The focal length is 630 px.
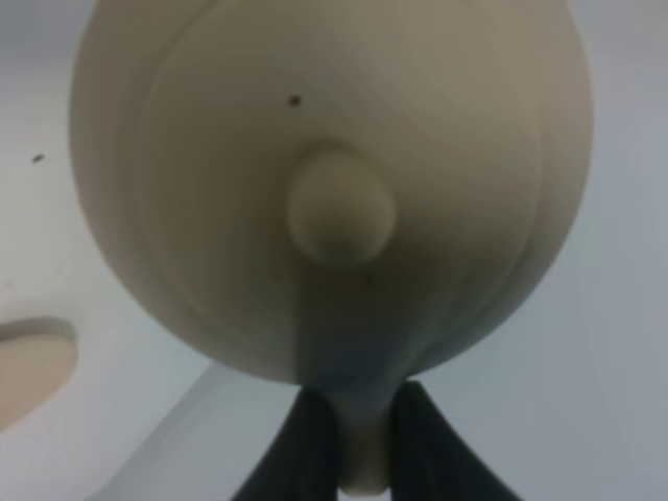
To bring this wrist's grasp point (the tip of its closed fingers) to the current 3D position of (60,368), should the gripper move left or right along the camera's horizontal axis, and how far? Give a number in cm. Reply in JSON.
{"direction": "left", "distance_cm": 16.5}

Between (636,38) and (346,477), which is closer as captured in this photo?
(346,477)

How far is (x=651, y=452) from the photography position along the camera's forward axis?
0.437 metres

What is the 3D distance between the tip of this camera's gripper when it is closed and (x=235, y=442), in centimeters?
47.1

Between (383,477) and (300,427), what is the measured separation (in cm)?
2.4

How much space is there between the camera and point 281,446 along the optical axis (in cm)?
9.3

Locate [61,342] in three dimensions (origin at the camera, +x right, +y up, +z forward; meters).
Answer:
(-0.154, -0.051, 0.360)

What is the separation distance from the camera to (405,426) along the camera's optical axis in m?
0.097

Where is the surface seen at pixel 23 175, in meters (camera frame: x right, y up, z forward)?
(-0.118, 0.028, 0.243)

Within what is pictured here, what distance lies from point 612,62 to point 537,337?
18.8cm

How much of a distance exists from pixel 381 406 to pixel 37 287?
24.8 centimetres

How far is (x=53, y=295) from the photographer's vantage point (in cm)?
32.2

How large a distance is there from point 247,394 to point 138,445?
0.432 feet

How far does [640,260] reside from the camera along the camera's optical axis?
15.37 inches

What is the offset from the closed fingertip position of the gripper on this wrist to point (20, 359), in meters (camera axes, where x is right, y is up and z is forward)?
(-0.169, -0.027, 0.220)

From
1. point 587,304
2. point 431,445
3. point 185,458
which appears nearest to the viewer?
point 431,445

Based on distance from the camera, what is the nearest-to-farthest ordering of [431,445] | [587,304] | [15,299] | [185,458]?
[431,445], [15,299], [587,304], [185,458]

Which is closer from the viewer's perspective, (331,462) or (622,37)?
(331,462)

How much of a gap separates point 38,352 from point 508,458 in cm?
34.4

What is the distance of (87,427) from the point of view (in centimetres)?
49.5

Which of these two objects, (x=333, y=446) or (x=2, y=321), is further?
(x=2, y=321)

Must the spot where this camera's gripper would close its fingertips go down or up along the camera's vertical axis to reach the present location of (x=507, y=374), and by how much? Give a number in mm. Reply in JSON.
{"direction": "down", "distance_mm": 60}

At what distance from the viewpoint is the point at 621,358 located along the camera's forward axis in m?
0.421

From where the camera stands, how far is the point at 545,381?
17.84 inches

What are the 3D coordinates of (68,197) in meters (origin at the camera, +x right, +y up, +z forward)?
(-0.113, 0.023, 0.271)

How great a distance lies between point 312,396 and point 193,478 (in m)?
0.516

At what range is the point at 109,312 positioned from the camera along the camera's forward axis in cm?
37.3
